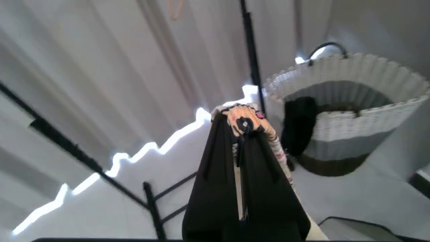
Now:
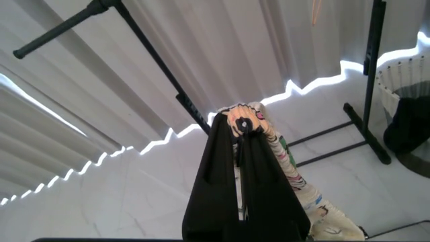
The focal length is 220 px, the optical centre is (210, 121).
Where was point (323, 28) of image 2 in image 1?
[216, 52]
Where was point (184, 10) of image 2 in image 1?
[55, 30]
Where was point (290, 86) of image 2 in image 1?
[201, 113]
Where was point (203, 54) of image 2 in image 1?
[92, 82]
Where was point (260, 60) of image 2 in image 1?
[160, 86]
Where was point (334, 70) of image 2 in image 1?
[238, 93]
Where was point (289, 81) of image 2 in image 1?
[200, 108]
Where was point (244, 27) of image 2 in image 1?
[135, 51]
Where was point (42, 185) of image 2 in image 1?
out of view
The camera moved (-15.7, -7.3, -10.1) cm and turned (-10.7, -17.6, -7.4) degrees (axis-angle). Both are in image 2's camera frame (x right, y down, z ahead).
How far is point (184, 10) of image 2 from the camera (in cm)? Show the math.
Match in image 1: (55, 30)
Lens distortion: small
Without the rotation = (55, 30) rotated by (10.7, 17.6, 7.4) degrees = (145, -20)
Disparity in x = 145 - 184 = -39 px
Pixels from centre = 145 - 210 = -65 px
Depth = (focal length * move right - pixels from centre * move ahead) / disparity = (220 * (-15.7) - (-65) * (-10.1)) / (-39) = (-3454 - 656.5) / (-39) = -4110.5 / (-39) = 105.4 cm
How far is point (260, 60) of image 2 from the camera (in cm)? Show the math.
Match in image 1: (160, 86)
Lens distortion: small
Without the rotation = (160, 86) rotated by (10.7, 17.6, 7.4) degrees = (236, 41)
Disparity in x = 236 - 260 = -24 px
Pixels from centre = 236 - 210 = 26 px
Depth = (focal length * move right - pixels from centre * move ahead) / disparity = (220 * (-15.7) - 26 * (-10.1)) / (-24) = (-3454 - (-262.6)) / (-24) = -3191.4 / (-24) = 133.0 cm
